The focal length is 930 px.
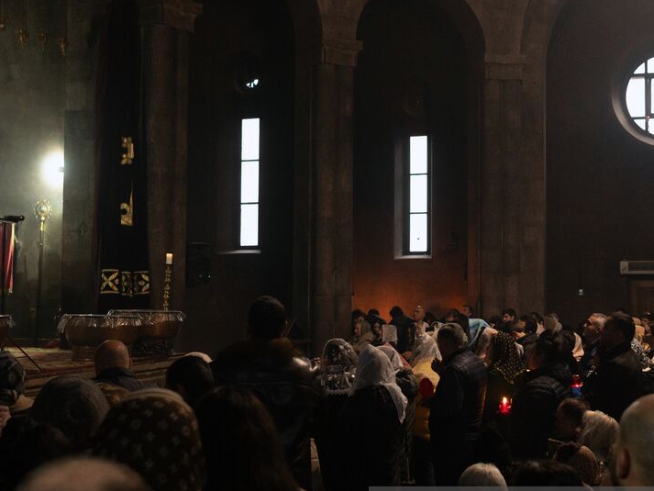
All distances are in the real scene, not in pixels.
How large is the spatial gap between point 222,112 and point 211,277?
10.7 feet

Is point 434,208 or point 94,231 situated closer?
point 94,231

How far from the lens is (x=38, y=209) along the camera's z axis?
1449 centimetres

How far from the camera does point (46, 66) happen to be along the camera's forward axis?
1448 cm

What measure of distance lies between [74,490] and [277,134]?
1700 cm

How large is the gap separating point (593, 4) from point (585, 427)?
16.8 m

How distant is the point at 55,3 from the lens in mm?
14137

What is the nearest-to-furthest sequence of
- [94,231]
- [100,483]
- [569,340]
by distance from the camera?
[100,483]
[569,340]
[94,231]

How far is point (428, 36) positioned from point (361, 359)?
51.1ft

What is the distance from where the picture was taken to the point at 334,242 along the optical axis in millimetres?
16937

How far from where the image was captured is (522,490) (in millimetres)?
2902

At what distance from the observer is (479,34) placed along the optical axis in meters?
17.9

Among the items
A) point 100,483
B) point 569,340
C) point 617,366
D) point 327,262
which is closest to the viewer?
point 100,483

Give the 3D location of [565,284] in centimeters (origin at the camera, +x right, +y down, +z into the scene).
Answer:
(502, 81, 1926)

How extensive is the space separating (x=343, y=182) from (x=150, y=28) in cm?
454

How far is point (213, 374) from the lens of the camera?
14.9 feet

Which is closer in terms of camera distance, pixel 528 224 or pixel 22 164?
pixel 22 164

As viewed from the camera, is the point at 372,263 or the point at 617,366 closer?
the point at 617,366

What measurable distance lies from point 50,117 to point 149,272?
112 inches

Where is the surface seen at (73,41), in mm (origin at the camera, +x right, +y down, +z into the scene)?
(-3778, -3044, 14113)

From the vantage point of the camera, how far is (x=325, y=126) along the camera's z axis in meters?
17.0

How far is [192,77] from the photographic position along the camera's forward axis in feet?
57.4

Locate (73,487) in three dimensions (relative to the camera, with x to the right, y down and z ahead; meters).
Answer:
(-0.36, 0.34, 1.32)
